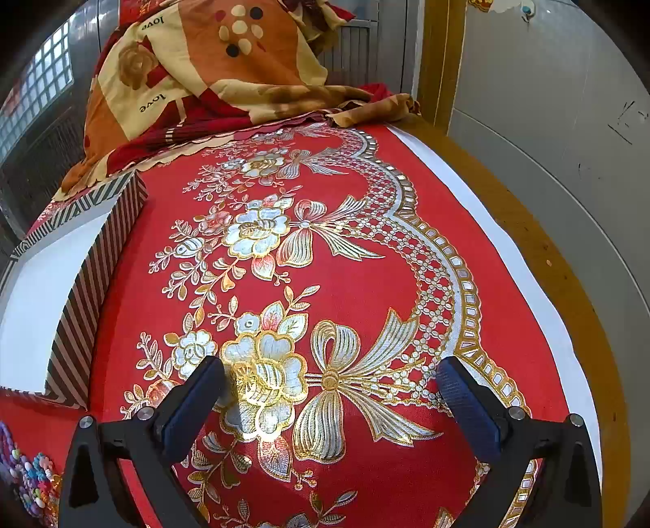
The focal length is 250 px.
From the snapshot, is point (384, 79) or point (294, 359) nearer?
point (294, 359)

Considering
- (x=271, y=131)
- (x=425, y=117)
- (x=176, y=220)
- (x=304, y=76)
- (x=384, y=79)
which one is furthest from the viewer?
(x=425, y=117)

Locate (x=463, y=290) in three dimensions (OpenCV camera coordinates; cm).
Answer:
(8.4, 0.2, 13.9)

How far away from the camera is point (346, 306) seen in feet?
0.44

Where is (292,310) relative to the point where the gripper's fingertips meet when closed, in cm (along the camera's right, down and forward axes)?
(-2.0, -2.5, 0.4)

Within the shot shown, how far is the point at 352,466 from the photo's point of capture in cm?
8.7

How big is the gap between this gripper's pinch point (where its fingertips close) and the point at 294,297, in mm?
38

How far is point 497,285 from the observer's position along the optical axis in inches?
5.54

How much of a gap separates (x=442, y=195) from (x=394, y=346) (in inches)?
6.07

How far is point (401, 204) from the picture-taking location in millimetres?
188

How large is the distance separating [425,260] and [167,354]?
6.56 inches

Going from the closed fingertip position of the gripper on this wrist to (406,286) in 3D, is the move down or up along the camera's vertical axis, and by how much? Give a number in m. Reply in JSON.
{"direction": "up", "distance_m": 0.038}

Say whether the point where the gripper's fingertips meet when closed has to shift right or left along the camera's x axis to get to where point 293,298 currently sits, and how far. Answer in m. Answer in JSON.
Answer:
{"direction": "left", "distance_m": 0.020}

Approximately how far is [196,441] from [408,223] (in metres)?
0.19

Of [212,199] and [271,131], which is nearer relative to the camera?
[212,199]

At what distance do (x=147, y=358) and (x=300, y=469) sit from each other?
0.10 m

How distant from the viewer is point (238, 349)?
4.71 inches

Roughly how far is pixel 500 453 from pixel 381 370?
70 millimetres

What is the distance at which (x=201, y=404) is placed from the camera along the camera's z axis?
0.08m

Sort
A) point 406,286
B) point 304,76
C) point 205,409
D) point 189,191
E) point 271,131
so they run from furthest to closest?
point 304,76 → point 271,131 → point 189,191 → point 406,286 → point 205,409

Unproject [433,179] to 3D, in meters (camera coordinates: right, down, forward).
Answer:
(0.104, -0.108, 0.216)

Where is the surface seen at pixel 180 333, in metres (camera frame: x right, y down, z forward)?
(-0.084, 0.026, 0.124)

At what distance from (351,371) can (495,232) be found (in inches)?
6.43

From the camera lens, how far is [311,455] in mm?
90

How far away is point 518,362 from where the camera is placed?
0.11 metres

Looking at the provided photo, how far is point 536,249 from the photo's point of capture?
16.0 cm

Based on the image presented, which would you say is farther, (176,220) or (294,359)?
(176,220)
